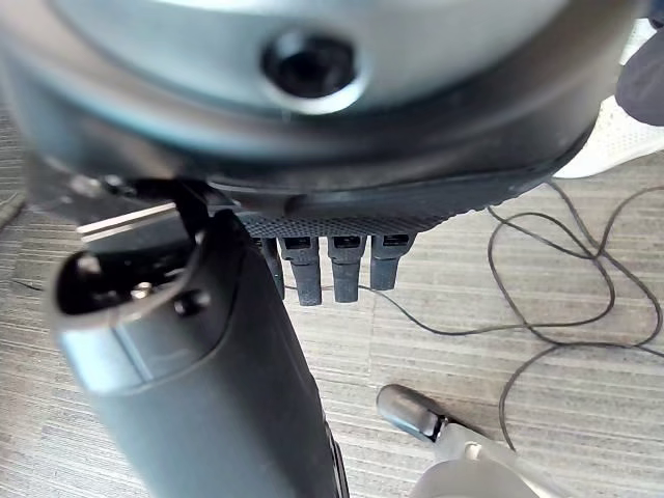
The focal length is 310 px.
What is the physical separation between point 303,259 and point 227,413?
82mm

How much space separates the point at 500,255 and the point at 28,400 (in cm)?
107.5

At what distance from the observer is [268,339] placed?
68 mm

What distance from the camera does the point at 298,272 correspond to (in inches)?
5.94

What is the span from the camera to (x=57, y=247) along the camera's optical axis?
0.783m

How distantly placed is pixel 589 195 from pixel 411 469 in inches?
23.67

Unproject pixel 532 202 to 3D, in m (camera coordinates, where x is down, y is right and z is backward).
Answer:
(-0.112, 0.390, -0.609)

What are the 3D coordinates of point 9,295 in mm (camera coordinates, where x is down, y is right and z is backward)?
(88, -814, -782)

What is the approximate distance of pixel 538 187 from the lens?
0.614m

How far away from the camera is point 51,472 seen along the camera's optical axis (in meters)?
0.660

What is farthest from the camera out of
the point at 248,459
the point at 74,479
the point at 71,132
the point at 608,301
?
the point at 74,479

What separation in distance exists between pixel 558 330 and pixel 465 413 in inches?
8.66

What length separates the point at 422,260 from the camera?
24.46 inches

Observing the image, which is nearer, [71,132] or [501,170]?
[71,132]

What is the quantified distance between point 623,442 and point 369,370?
41.5cm

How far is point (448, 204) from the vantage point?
74mm

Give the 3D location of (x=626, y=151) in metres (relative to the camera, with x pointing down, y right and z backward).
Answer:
(-0.197, 0.534, -0.563)

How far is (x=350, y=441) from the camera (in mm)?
565

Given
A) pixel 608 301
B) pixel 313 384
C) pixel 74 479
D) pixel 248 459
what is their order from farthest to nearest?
1. pixel 74 479
2. pixel 608 301
3. pixel 313 384
4. pixel 248 459

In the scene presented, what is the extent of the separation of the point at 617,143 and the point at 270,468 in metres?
0.767

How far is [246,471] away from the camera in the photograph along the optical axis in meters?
0.067

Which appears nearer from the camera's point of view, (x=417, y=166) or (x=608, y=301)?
(x=417, y=166)
